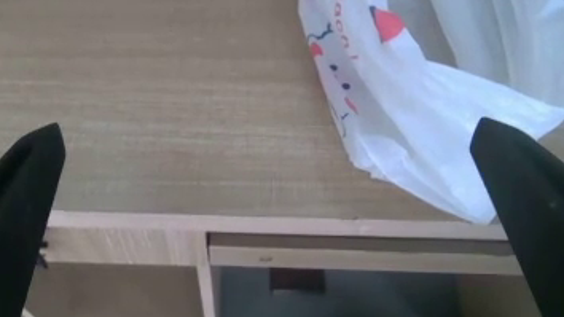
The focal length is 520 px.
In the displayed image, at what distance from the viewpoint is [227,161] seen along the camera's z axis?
411 mm

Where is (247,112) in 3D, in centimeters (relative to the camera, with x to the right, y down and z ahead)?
(-3.0, -3.7, 43.9)

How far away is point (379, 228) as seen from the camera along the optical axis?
0.404 m

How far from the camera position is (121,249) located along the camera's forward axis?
468 millimetres

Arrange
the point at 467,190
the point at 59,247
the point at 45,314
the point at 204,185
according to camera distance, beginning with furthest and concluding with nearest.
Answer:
the point at 45,314, the point at 59,247, the point at 204,185, the point at 467,190

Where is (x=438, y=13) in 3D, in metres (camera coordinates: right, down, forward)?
(0.133, -0.125, 0.486)

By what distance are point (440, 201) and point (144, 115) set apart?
234 mm

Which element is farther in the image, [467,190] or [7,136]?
[7,136]

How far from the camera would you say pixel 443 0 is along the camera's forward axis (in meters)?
0.490

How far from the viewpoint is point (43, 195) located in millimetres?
111

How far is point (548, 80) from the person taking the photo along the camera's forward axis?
38.1 cm

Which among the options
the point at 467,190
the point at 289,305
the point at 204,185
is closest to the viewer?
the point at 467,190

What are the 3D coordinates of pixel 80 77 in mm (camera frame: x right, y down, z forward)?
(-175, -70, 443)

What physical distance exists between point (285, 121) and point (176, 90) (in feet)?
0.318

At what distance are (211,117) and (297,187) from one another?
9.3 cm

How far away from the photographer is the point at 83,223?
385mm

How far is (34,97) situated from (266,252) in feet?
0.797

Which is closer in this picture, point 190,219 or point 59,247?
point 190,219

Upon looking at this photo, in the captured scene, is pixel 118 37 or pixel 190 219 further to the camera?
pixel 118 37

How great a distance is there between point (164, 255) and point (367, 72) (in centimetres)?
24.8

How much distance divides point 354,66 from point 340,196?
96mm

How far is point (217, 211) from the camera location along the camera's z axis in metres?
0.386

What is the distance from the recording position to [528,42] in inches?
16.19
